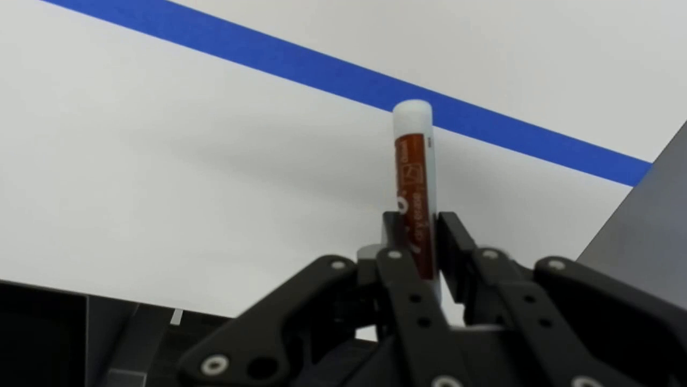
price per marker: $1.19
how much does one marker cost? one marker costs $1.19.
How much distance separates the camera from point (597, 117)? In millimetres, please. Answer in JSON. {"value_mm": 310}
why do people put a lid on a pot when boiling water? a lid traps the heat so the water boils faster.
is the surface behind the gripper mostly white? yes, mostly white
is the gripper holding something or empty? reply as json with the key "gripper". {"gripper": "holding something"}
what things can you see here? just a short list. a marker, black gripper fingers, a blue stripe, a white surface
